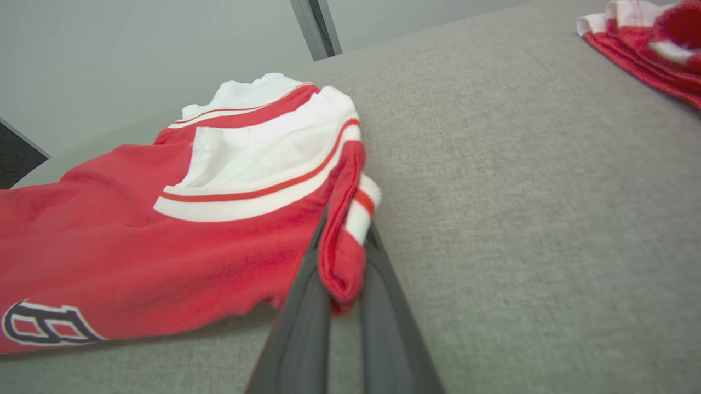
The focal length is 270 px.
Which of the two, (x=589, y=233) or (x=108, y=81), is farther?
(x=108, y=81)

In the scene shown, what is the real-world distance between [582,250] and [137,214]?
242 millimetres

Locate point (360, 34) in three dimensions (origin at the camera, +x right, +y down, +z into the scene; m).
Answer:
(0.027, -0.352, 0.587)

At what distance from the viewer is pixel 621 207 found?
0.350ft

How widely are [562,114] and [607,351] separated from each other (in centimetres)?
12.1

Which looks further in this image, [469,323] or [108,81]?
[108,81]

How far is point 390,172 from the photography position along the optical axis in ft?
0.505

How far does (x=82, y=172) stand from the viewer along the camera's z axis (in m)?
0.225

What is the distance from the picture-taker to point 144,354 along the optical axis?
129 mm

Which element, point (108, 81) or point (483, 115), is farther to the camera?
point (108, 81)

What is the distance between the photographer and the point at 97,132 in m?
0.792

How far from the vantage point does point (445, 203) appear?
131mm

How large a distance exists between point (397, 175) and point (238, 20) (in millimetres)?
615

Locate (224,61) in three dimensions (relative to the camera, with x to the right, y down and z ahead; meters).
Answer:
(-0.293, -0.317, 0.632)

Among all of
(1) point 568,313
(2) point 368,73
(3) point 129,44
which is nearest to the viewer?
(1) point 568,313

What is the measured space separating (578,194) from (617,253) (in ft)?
0.094

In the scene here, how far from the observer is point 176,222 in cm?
15.1

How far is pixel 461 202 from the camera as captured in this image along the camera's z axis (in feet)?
0.424

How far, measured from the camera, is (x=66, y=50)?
24.12 inches

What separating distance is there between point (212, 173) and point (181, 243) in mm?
54

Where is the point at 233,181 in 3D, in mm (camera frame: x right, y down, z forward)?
(-70, -8, 166)

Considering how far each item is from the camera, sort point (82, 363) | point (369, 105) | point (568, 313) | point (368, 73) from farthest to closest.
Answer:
point (368, 73) > point (369, 105) > point (82, 363) > point (568, 313)

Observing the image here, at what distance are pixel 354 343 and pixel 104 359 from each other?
0.447ft
